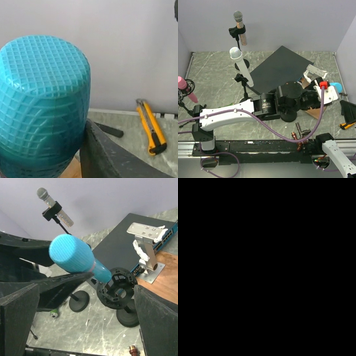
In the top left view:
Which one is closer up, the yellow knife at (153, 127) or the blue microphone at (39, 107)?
The blue microphone

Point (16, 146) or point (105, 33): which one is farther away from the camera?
Point (105, 33)

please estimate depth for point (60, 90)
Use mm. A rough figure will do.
93 mm

